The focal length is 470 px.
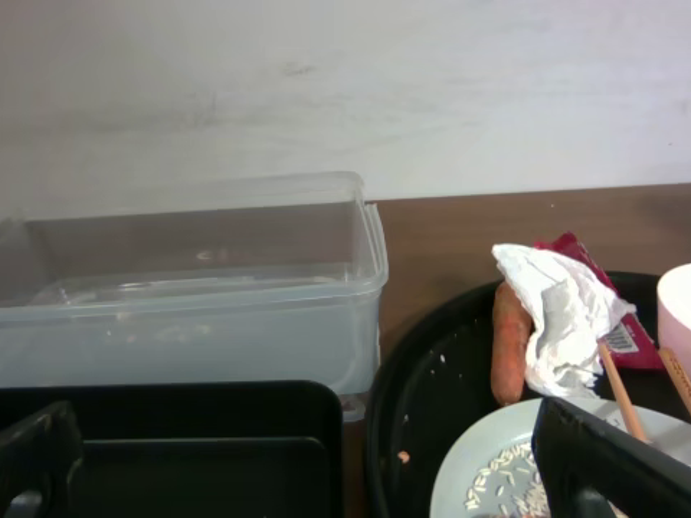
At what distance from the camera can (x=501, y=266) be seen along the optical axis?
14.94 inches

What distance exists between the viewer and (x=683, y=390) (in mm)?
288

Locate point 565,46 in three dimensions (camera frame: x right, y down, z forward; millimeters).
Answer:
(249, -242, 548)

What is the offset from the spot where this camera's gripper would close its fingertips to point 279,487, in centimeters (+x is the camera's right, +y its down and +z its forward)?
(-3.0, 9.8, 17.2)

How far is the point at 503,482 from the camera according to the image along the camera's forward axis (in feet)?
0.848

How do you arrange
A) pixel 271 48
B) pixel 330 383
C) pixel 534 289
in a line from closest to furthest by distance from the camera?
pixel 330 383 < pixel 534 289 < pixel 271 48

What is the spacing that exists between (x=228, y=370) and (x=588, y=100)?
0.528 metres

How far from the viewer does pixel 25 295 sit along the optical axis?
1.346 feet

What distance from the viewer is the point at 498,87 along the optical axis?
1.861 ft

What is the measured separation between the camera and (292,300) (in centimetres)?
26.0

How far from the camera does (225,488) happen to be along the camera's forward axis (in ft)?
0.875

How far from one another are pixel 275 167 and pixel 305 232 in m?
0.174

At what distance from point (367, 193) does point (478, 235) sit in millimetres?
163

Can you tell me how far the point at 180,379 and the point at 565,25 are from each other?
1.787 feet

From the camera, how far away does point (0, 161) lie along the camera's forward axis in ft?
1.919

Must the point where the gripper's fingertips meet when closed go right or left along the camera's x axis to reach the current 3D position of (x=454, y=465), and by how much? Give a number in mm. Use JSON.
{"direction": "right", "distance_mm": 66}

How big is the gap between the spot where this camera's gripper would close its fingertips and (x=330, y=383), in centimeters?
21.8

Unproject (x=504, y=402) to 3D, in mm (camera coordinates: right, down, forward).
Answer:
(101, 92, 305)

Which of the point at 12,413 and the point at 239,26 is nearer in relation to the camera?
the point at 12,413

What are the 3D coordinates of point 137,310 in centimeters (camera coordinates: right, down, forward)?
(-12.4, 3.1, 27.0)

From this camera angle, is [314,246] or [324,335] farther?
[314,246]

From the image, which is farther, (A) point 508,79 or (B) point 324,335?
(A) point 508,79

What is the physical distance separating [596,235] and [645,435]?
29.7 cm

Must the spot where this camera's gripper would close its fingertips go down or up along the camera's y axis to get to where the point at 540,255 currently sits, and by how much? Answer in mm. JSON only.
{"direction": "up", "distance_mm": 37}

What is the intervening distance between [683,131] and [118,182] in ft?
2.348

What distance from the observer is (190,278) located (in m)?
0.481

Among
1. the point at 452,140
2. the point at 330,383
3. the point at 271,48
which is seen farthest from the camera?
the point at 452,140
